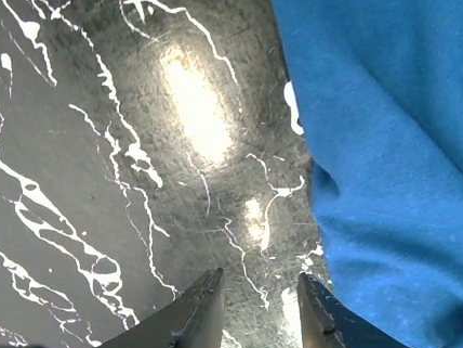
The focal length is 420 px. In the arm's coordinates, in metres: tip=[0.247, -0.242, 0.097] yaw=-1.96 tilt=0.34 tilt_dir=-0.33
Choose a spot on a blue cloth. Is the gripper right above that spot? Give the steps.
Blue cloth: pixel (453, 82)
Where the gripper would land: (266, 183)
Error right in the picture ≈ 0.078 m
Error up in the picture ≈ 0.057 m
Picture right, in the arm's axes = (cos(yaw), sin(yaw)) = (cos(-1.96), sin(-1.96)) = (-0.379, -0.925)
Picture up, in the arm's axes = (-sin(yaw), cos(yaw)) = (0.925, -0.379)
Move = error right × picture right + error up × picture up = 0.078 × (-0.379, -0.925) + 0.057 × (0.925, -0.379) = (0.023, -0.094) m
Goal = tip + move = (0.247, -0.242) + (0.023, -0.094) = (0.270, -0.336) m
Length of the move = √(0.023² + (-0.094)²) = 0.097 m
Lined up (within 0.02 m)? 0.097 ≥ 0.02, so no
